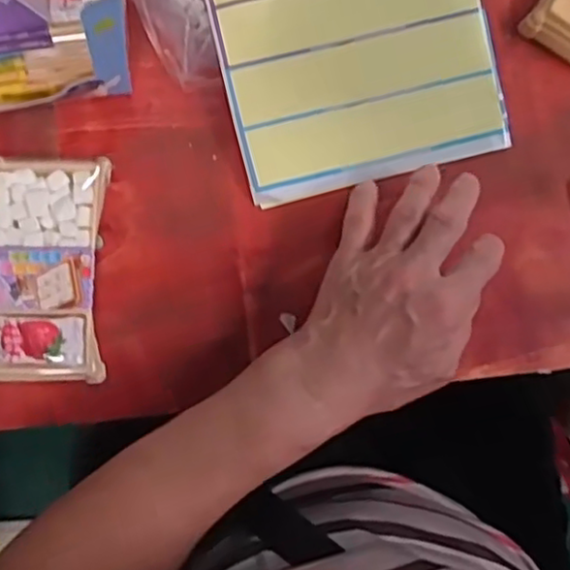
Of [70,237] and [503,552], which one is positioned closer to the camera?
[70,237]

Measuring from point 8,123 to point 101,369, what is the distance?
0.561ft

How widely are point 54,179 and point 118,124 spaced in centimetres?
5.6

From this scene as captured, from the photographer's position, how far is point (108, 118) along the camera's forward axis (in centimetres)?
41.2

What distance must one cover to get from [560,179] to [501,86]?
7.3cm

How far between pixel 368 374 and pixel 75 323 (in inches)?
6.74

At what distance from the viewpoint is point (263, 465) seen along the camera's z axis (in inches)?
13.63

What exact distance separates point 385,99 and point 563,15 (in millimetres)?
128

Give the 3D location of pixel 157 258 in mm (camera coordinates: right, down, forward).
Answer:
(-82, -18, 410)

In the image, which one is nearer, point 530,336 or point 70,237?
point 70,237

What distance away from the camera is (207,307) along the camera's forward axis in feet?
1.36

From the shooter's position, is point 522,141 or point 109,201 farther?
point 522,141

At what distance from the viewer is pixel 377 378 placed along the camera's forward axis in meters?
0.36

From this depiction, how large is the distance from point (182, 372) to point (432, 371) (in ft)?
0.49

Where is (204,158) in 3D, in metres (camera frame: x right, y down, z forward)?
(-0.054, -0.084, 0.420)

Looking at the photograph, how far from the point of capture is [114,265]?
40.4 centimetres

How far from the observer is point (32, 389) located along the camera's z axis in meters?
0.39

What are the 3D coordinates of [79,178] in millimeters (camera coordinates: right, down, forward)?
(-130, -67, 397)

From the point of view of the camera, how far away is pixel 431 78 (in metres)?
0.45

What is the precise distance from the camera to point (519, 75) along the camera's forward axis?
1.485 feet

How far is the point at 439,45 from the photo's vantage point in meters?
0.44
